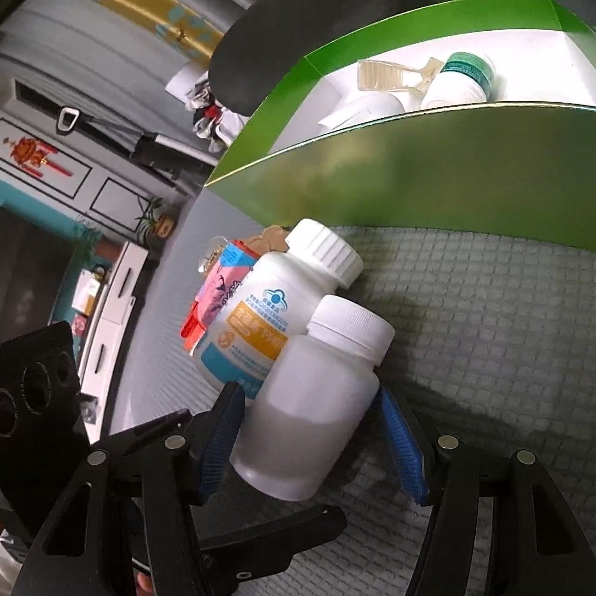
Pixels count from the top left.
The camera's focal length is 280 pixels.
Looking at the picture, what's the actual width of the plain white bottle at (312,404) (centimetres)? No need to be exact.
~4 cm.
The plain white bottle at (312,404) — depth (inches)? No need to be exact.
~4 in.
